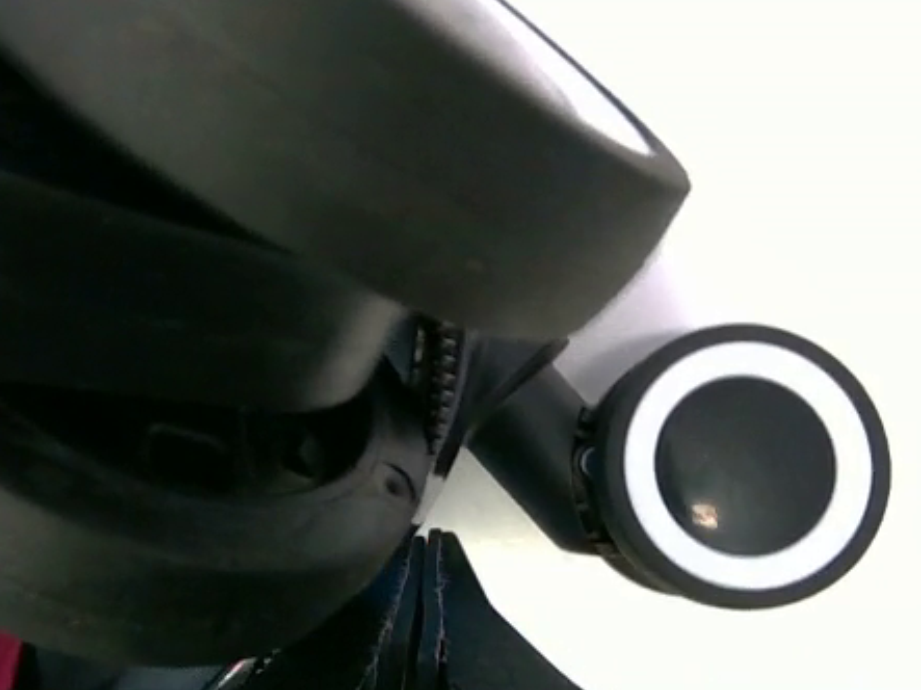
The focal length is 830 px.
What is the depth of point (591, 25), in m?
0.19
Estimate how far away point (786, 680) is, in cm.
20.6
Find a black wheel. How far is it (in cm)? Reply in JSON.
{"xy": [739, 474], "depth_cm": 15.3}
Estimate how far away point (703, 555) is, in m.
0.15
